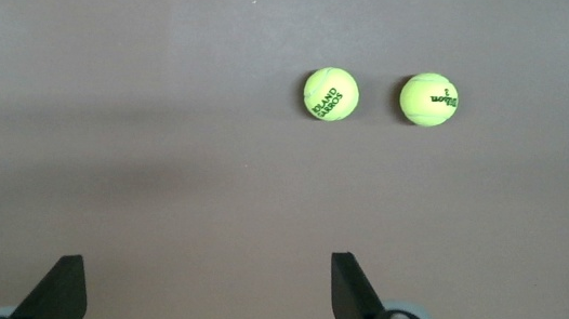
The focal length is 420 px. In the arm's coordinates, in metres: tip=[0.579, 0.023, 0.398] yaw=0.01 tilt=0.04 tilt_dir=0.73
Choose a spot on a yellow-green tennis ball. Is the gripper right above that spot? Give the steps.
Yellow-green tennis ball: pixel (331, 91)
Going straight down, the gripper lands at: (216, 127)
Error right in the image ≈ 0.141 m
Error up in the image ≈ 0.048 m
Image right, in the arm's axes = (cos(yaw), sin(yaw)) = (cos(0.01), sin(0.01)) = (1.000, 0.010)
Image up, in the arm's axes = (-sin(yaw), cos(yaw)) = (-0.010, 1.000)
Move = error right × image right + error up × image up = 0.141 × (1.000, 0.010) + 0.048 × (-0.010, 1.000) = (0.141, 0.049) m
Goal = tip + move = (0.579, 0.023) + (0.141, 0.049) = (0.720, 0.072) m
Length of the move = √(0.141² + 0.049²) = 0.149 m
Lined up (within 0.02 m)? 0.149 ≥ 0.02, so no
